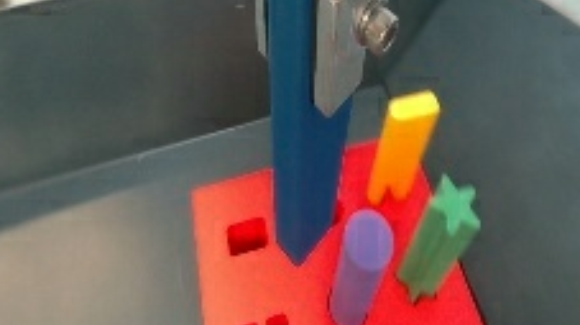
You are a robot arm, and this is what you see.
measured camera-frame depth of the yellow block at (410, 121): 312 mm
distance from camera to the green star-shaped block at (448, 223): 268 mm
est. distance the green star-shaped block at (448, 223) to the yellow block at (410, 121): 70 mm
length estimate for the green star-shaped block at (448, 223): 99 mm
